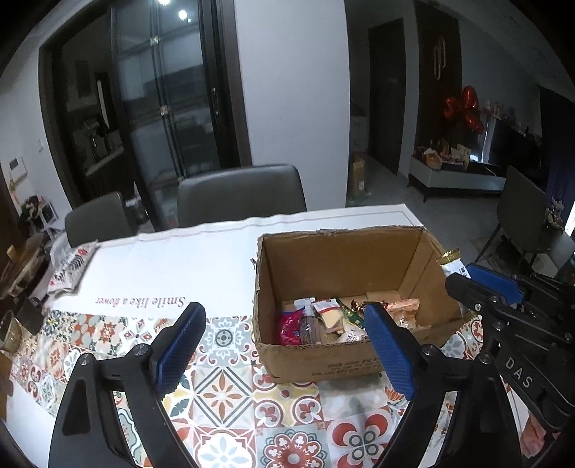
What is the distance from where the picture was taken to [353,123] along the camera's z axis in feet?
9.41

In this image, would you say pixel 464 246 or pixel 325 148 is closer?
pixel 325 148

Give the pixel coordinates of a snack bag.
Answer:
[70,265]

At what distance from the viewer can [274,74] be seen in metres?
0.90

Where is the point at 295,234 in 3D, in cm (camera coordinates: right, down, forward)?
(1.4, -1.3, 27.3)

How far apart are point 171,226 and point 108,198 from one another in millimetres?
1049

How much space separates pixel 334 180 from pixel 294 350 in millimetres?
1328

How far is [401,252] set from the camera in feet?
0.96

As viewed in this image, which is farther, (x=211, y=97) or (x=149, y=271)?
(x=211, y=97)

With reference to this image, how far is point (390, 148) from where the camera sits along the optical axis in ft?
8.12

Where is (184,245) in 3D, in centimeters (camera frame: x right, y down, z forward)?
(-25.2, 0.2, 51.9)

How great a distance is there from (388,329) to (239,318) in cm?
30.8

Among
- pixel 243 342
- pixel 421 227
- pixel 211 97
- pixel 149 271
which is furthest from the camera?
pixel 211 97

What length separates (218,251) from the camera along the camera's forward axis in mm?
491

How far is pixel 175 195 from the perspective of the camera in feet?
4.68

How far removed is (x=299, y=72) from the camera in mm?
906

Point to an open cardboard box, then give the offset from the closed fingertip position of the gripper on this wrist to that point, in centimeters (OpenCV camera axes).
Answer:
(323, 356), offset (3.6, 6.6, 4.9)

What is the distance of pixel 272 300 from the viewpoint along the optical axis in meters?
0.32

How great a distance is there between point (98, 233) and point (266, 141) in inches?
38.14
